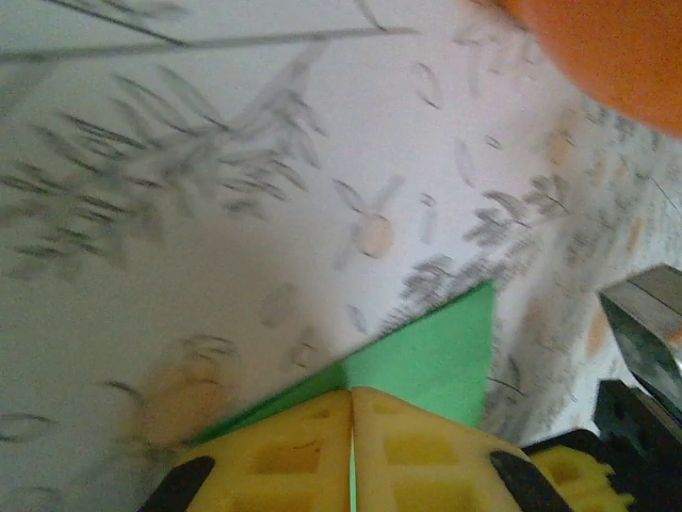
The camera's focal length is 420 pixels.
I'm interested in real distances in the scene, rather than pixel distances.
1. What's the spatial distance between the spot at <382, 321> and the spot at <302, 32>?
6.2cm.
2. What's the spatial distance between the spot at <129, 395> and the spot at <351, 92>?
6.2cm.
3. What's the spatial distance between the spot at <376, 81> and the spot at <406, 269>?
4.2cm.
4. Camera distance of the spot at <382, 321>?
9.7cm.
